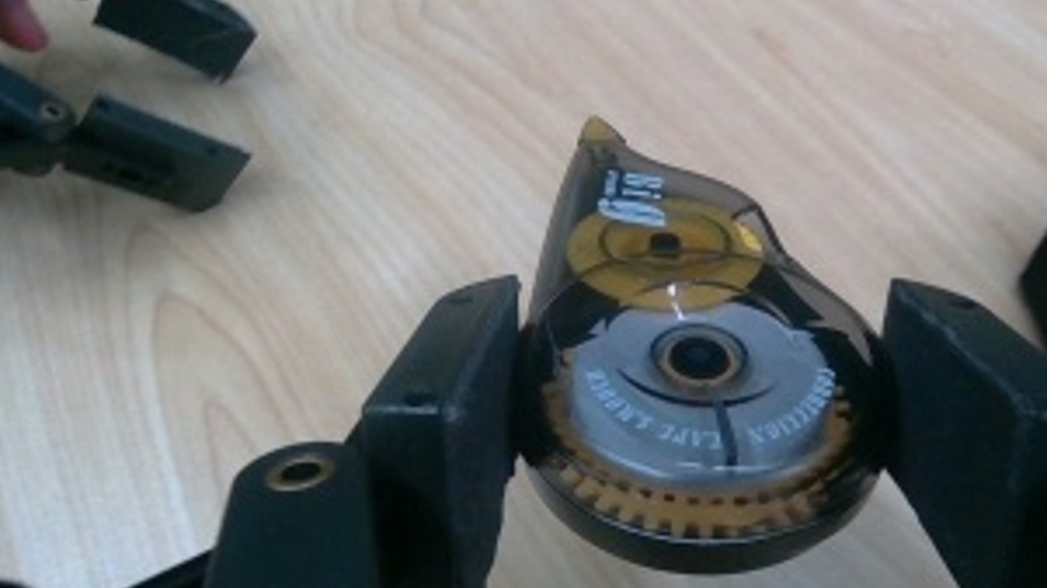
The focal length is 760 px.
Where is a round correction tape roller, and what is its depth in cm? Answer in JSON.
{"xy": [704, 415], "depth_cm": 8.3}
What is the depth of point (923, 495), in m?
0.086
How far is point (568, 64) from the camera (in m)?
0.274
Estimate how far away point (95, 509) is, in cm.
17.0
